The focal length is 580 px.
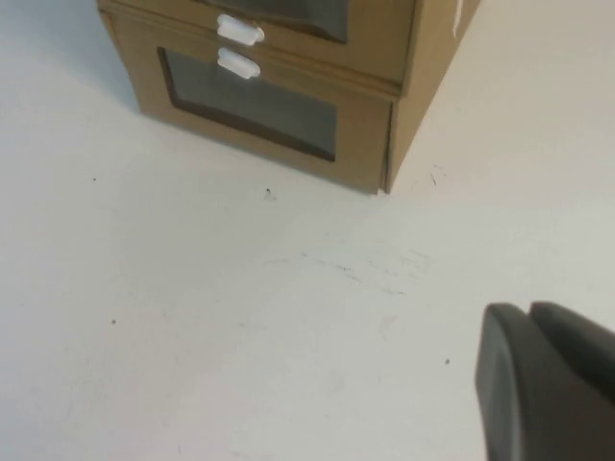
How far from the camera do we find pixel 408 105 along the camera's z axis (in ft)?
1.613

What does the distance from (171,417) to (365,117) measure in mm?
302

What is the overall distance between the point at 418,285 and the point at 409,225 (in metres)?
0.064

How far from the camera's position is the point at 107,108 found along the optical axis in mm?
662

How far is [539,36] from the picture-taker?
0.662 m

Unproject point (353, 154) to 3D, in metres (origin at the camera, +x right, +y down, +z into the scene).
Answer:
(0.049, -0.076, 0.532)

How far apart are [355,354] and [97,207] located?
0.304 metres

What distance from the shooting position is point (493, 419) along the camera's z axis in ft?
0.353

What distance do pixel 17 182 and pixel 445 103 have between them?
0.465 meters

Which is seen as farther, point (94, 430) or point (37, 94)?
point (37, 94)

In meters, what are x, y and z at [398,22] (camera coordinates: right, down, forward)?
(0.066, -0.144, 0.391)

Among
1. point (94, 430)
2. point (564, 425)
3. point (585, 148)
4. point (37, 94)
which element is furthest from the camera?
point (37, 94)

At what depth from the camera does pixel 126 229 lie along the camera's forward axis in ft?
1.927

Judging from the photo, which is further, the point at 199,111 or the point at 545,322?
the point at 199,111

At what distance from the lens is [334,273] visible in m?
0.547

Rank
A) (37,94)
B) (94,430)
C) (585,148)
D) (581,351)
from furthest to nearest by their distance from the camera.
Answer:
1. (37,94)
2. (585,148)
3. (94,430)
4. (581,351)

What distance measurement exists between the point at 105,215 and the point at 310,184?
0.698 feet

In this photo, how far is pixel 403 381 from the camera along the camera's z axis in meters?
0.495

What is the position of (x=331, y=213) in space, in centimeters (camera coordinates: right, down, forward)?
(3.1, -2.3, 57.8)

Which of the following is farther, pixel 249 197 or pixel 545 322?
pixel 249 197

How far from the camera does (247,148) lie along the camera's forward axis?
620 mm

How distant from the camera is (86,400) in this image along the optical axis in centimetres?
51.0

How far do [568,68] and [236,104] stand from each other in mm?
367
